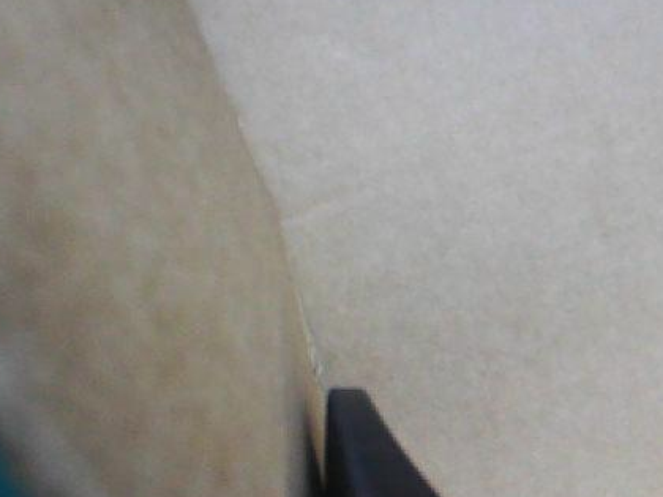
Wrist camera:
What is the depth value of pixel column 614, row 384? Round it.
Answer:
17 cm
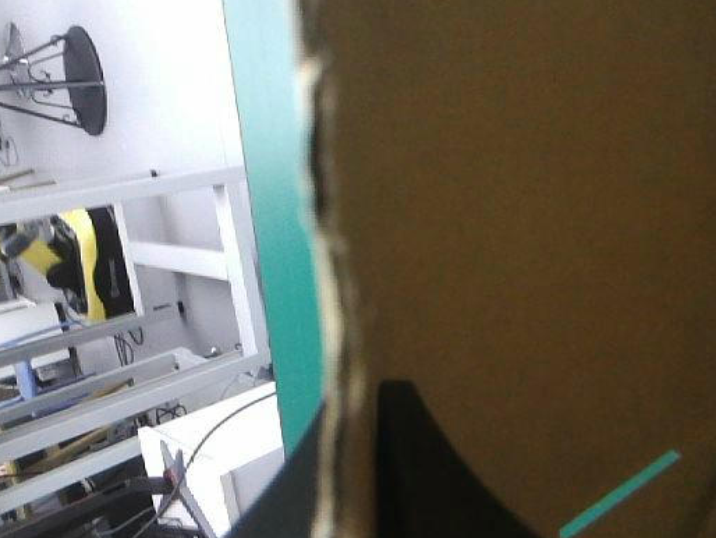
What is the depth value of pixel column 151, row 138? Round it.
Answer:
274 cm
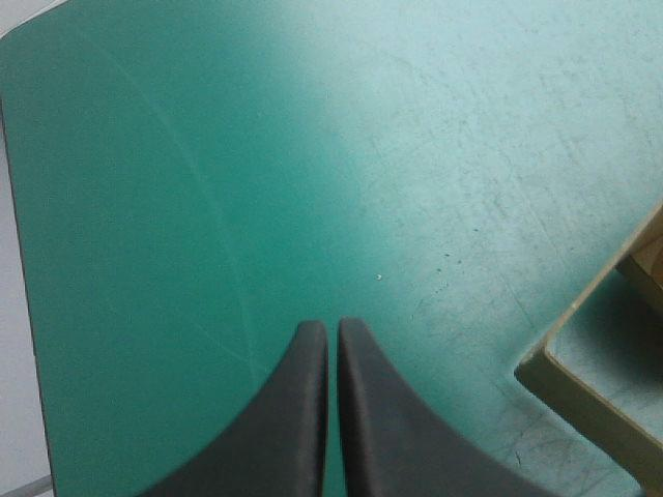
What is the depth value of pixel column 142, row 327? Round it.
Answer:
45 cm
